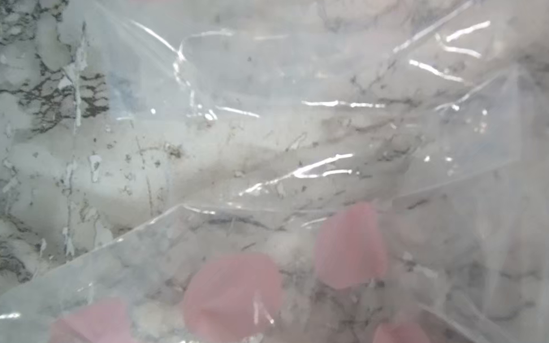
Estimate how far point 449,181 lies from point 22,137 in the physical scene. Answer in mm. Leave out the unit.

178

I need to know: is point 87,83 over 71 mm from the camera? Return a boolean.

true

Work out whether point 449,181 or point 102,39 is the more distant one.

point 102,39

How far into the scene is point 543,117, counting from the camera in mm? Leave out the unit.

83

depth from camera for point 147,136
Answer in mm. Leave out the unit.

154

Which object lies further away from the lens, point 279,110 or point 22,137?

point 22,137

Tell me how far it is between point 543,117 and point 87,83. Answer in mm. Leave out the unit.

162

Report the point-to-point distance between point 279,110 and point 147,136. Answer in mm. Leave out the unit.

55

